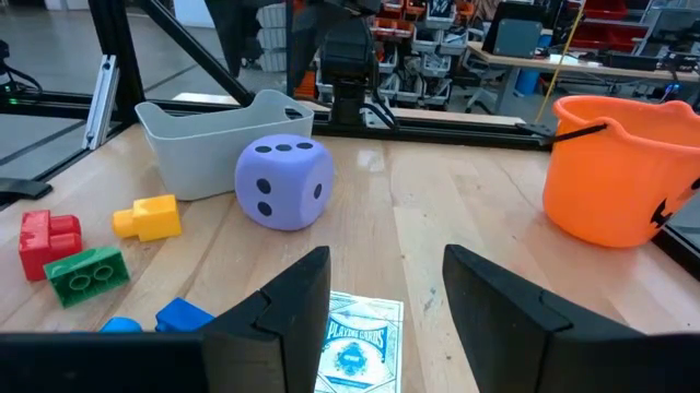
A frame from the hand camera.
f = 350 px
Input: Find x, y, z, in inches, such that the card is at the fingertip point plus (x, y, z) along the camera axes x right, y up, z forward.
Output: -0.1, -3.2, 5.5
